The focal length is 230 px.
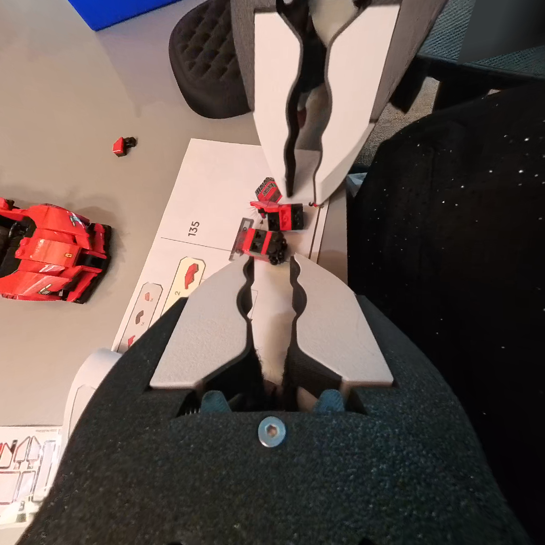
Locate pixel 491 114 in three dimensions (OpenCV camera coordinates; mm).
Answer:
(154, -111, 160)

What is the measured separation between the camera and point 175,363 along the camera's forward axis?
2.70 inches

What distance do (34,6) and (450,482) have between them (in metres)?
0.554

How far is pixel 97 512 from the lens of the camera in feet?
0.131

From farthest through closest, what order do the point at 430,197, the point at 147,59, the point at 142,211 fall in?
the point at 147,59 > the point at 142,211 > the point at 430,197

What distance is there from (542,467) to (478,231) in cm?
11.2

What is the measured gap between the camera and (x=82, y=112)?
0.746ft

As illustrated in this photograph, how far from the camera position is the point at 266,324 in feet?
0.499

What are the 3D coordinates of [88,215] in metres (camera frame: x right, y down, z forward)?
(-0.157, -0.049, 0.195)

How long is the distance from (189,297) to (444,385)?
0.295ft

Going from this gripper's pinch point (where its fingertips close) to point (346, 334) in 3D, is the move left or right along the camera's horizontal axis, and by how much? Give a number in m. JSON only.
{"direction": "right", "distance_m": 0.025}

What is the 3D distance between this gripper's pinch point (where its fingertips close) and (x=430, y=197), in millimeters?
118

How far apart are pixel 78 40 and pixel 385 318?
1.369ft

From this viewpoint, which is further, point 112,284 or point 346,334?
point 112,284

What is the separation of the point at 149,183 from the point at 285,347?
0.574ft

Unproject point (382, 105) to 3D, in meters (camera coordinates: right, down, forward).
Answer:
(0.054, -0.082, 0.112)

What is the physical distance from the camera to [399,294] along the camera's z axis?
145mm

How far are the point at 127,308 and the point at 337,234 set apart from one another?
0.534 feet

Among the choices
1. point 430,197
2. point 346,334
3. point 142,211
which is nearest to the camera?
point 346,334

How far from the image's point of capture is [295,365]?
0.076 meters

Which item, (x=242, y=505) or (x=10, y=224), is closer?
(x=242, y=505)

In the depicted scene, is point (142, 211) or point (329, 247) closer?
point (329, 247)

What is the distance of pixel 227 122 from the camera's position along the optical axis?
20.0 cm

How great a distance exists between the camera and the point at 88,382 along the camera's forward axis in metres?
0.138

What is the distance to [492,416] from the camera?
0.113m

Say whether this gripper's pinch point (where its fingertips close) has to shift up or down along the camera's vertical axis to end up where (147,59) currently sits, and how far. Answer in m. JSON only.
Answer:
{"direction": "up", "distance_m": 0.210}

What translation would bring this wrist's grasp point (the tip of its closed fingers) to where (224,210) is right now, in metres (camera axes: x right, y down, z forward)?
(-0.037, -0.040, 0.034)
